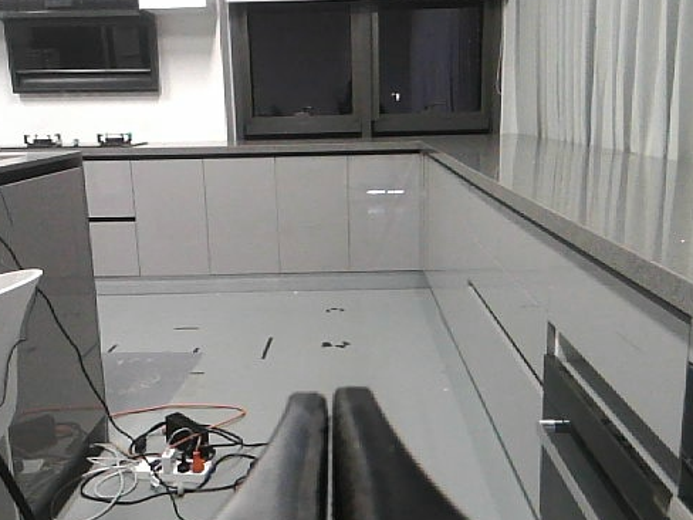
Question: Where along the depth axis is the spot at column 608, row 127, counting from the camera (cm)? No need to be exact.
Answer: 282

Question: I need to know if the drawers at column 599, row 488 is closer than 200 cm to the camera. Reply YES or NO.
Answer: YES.

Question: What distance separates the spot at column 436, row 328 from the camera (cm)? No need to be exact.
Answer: 331

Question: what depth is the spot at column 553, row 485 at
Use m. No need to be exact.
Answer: 1.50

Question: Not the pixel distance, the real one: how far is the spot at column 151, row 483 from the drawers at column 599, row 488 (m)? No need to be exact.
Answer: 1.28

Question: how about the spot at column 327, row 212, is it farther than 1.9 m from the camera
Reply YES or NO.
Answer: YES.

